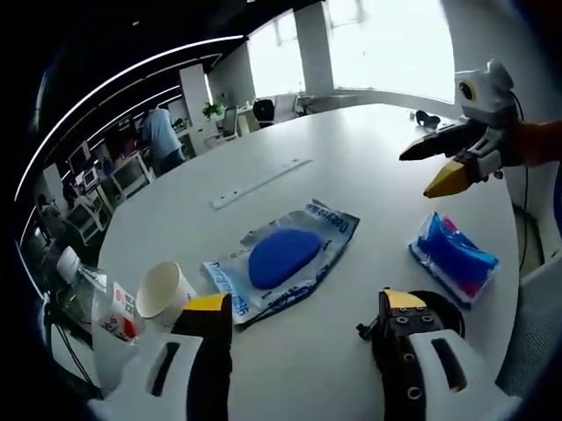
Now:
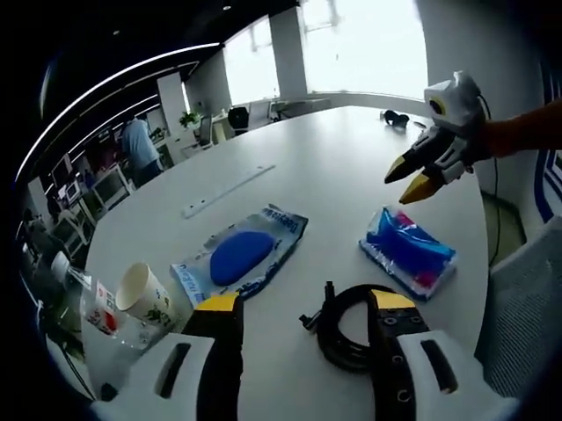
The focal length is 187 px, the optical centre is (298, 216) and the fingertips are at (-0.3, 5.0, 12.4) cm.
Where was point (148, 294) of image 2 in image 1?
[178, 300]
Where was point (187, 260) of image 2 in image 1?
[221, 258]
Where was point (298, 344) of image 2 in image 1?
[350, 353]
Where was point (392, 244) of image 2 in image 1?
[441, 250]
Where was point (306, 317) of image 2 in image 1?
[363, 326]
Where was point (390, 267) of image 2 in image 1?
[439, 274]
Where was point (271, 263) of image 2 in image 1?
[321, 265]
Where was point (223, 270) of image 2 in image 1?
[265, 271]
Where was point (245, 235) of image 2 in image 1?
[290, 234]
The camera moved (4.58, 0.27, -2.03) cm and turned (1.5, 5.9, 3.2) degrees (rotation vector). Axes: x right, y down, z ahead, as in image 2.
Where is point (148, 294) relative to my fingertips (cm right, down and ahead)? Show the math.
In image 1: (178, 300)
Lens distortion: too large to triangulate
Depth ≈ 14.9 cm
Right of the camera ≈ -17.5 cm
Down from the camera ≈ 9.1 cm
Offset = (right, down, depth) - fingertips = (-17.5, 9.1, 14.9) - (-0.3, 5.0, 12.4) = (-17.2, 4.1, 2.5) cm
Between the fingers? no
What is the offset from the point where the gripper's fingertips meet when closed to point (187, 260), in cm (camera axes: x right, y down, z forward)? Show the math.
In image 1: (221, 258)
Lens distortion: too large to triangulate
Depth ≈ 25.7 cm
Right of the camera ≈ -18.0 cm
Down from the camera ≈ 7.2 cm
Offset = (right, down, depth) - fingertips = (-18.0, 7.2, 25.7) - (-0.3, 5.0, 12.4) = (-17.7, 2.2, 13.3) cm
Between the fingers? no
